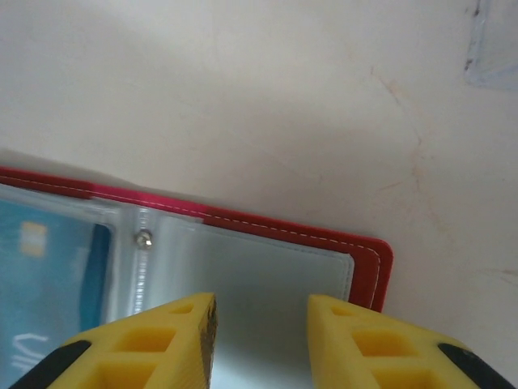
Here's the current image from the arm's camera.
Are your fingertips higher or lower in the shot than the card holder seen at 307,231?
Lower

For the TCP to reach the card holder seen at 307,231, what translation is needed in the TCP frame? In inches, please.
Right: 0.6 in, up: 0.7 in, forward: 0.6 in

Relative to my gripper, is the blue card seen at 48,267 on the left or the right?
Left

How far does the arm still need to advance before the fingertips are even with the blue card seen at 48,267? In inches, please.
~0.6 in

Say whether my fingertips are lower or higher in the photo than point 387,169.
Lower

